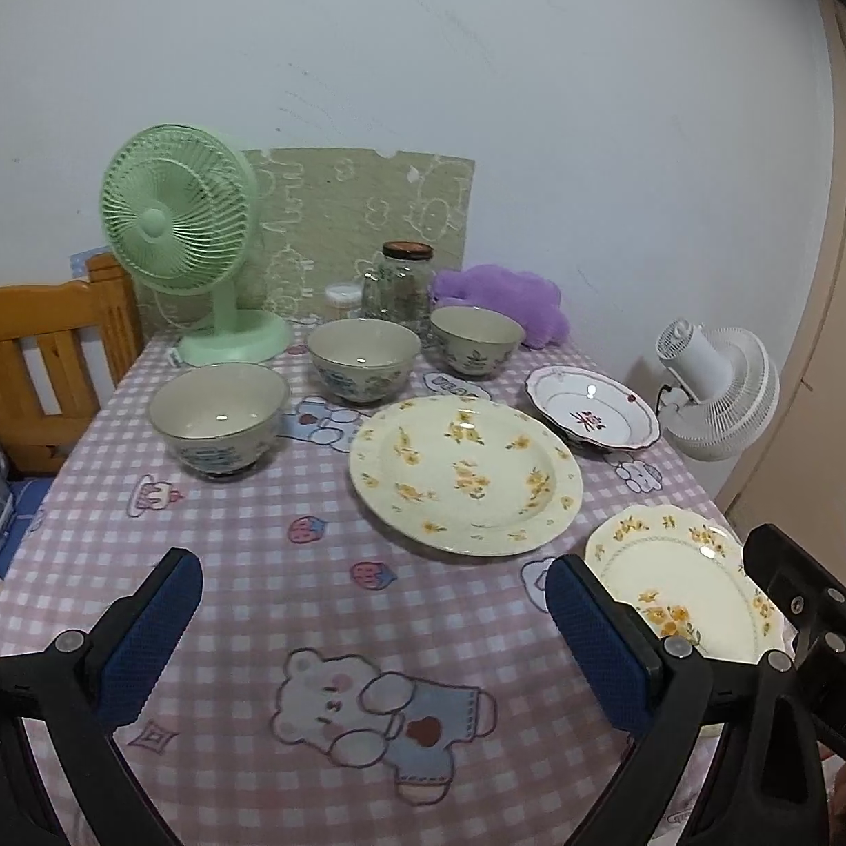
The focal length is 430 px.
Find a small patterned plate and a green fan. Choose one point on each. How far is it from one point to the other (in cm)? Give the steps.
Small patterned plate: pixel (465, 474), depth ≈ 38.1 cm
Green fan: pixel (178, 194), depth ≈ 35.4 cm
Difference in the image plane ≈ 40.2 cm
Depth difference = 38.1 - 35.4 = 2.7 cm
Straight-line distance = √(difference in the image plane² + depth difference²) = √(40.2² + 2.7²) = 40.3 cm
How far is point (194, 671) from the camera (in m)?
0.222
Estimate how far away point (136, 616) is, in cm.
7.4
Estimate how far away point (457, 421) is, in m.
0.421
